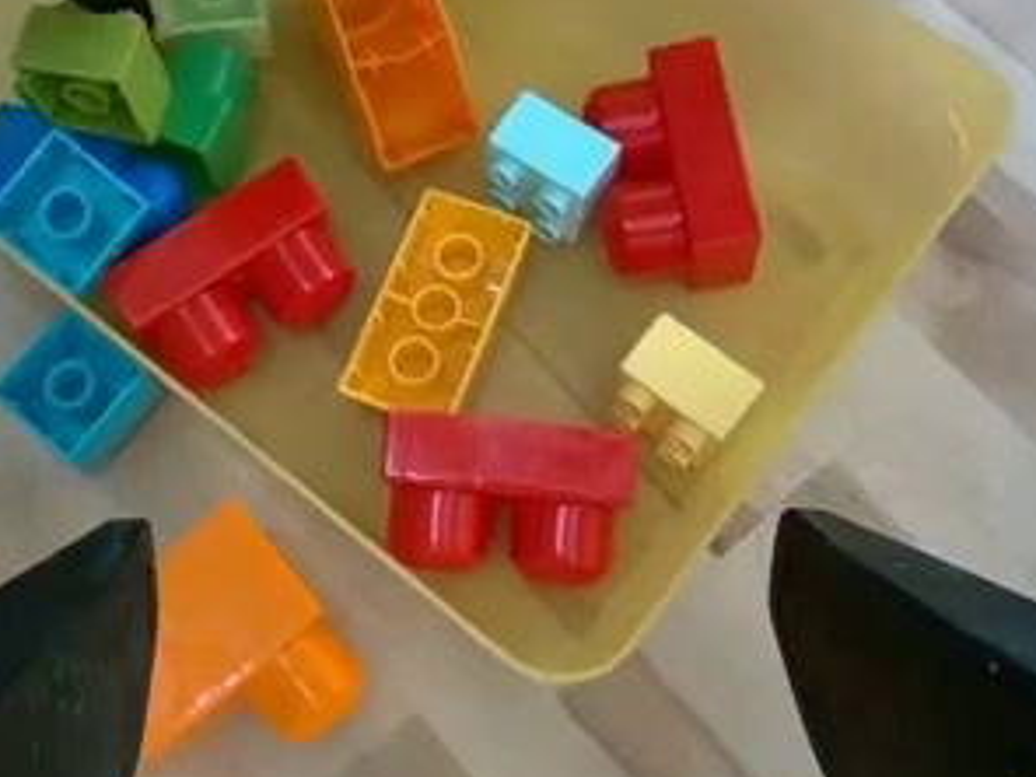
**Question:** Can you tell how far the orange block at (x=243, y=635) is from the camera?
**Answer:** 28.0 centimetres.

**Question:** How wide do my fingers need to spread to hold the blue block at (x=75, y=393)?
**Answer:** 3.8 centimetres.

